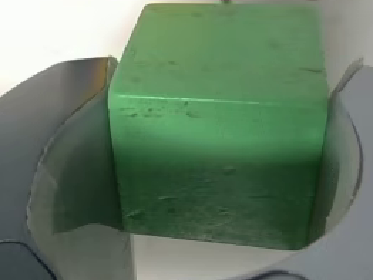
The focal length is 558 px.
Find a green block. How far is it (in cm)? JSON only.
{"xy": [221, 165], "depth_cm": 10.8}
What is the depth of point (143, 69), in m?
0.110
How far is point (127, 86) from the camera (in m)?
0.106
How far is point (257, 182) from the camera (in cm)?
10.8
